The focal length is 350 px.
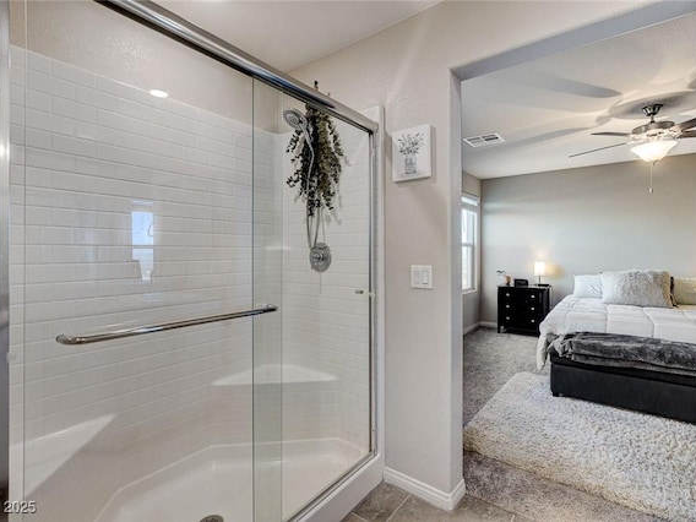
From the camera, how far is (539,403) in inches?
109

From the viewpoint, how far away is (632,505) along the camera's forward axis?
1.65 metres

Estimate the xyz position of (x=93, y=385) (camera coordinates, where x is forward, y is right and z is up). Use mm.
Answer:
(1624, -1137, -559)

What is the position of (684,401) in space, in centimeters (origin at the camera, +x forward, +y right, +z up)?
(242, 238, -99)

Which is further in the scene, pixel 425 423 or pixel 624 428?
pixel 624 428

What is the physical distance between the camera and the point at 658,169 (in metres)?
4.50

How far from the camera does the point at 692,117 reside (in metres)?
3.14

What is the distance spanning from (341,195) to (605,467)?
215 centimetres

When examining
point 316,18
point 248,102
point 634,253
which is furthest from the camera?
point 634,253

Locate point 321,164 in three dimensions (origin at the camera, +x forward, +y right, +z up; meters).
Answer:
(2.15, -0.16, 0.58)

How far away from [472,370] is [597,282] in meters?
2.36

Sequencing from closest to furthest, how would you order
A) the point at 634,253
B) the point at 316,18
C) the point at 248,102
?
1. the point at 316,18
2. the point at 248,102
3. the point at 634,253

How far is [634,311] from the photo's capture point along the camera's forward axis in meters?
3.48

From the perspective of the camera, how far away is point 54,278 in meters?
1.52

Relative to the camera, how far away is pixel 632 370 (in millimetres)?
2600

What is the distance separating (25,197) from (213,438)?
1454mm

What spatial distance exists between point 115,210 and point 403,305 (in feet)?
4.80

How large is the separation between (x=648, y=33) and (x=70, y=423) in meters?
3.52

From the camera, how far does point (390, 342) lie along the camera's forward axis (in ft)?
6.18

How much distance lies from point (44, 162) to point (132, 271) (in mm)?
570

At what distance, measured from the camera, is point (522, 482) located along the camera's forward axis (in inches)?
72.6

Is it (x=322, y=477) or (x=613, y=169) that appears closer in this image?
(x=322, y=477)

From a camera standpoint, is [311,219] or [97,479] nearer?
[97,479]
